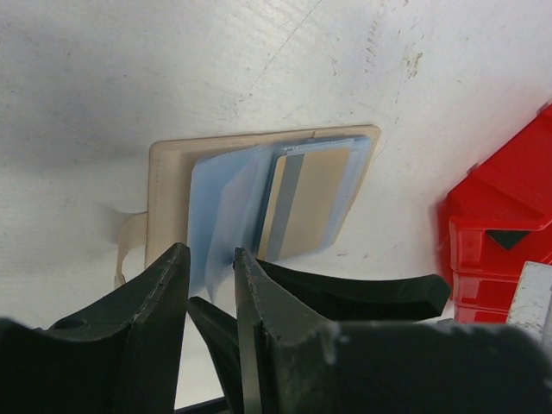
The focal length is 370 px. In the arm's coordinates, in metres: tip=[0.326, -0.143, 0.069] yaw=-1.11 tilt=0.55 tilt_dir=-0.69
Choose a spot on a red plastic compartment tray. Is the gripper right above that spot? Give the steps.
Red plastic compartment tray: at (521, 196)
Going straight down, the gripper lands at: (155, 178)
Offset right in the picture ≈ 0.315 m
Offset up in the picture ≈ -0.089 m
Picture right, in the arm's axes = (cos(yaw), sin(yaw)) = (cos(-1.11), sin(-1.11)) = (0.445, -0.896)
Picture up, in the arm's axes = (-sin(yaw), cos(yaw)) = (0.896, 0.445)
Move = offset right × picture right + offset up × picture up = 0.315 × (0.445, -0.896) + (-0.089) × (0.896, 0.445) = (0.060, -0.322) m
New position = tip + move = (0.326, -0.143) + (0.060, -0.322) = (0.386, -0.465) m
Length of the move = √(0.060² + (-0.322)²) = 0.328 m
Lined up (within 0.02 m)? 0.328 ≥ 0.02, so no
